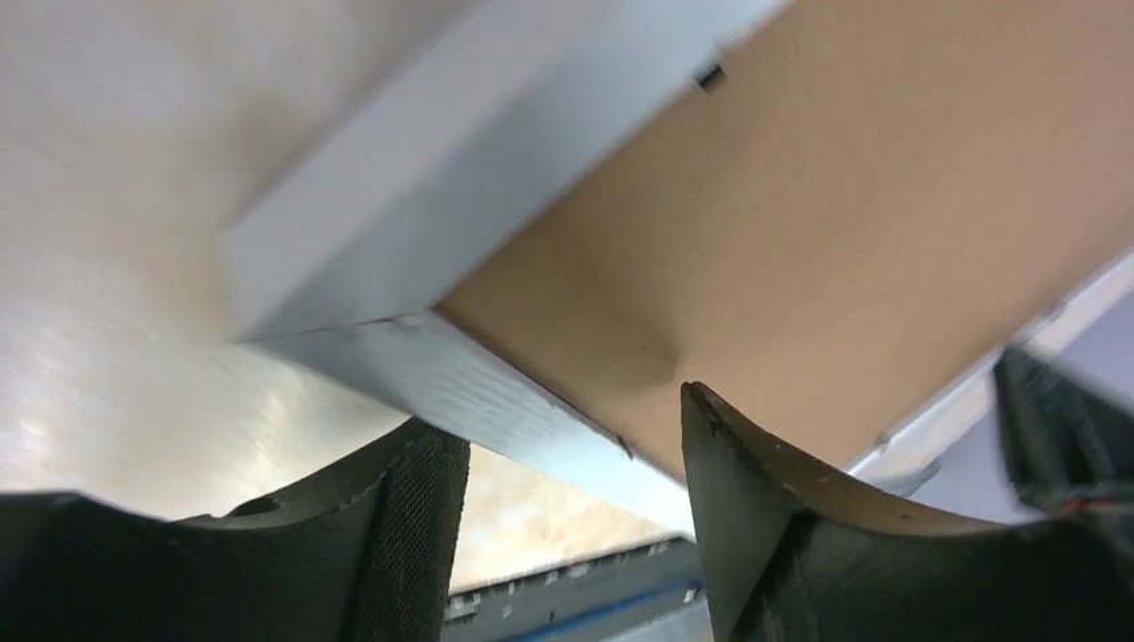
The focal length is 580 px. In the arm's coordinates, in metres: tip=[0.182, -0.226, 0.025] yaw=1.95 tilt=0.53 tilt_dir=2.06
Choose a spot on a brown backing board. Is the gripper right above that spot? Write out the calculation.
Brown backing board: at (860, 206)
Going straight down, the gripper lands at: (570, 387)
Offset right in the image ≈ 0.094 m
Offset up in the image ≈ 0.025 m
Image right, in the arm's axes = (cos(yaw), sin(yaw)) = (cos(1.95), sin(1.95)) = (-0.370, 0.929)
Image up, in the arm's axes = (-sin(yaw), cos(yaw)) = (-0.929, -0.370)
Move = offset right × image right + offset up × image up = 0.094 × (-0.370, 0.929) + 0.025 × (-0.929, -0.370) = (-0.058, 0.078) m
New position = tip + move = (0.182, -0.226) + (-0.058, 0.078) = (0.124, -0.148) m
Length of the move = √((-0.058)² + 0.078²) = 0.097 m
Lined up (within 0.02 m)? 0.097 ≥ 0.02, so no
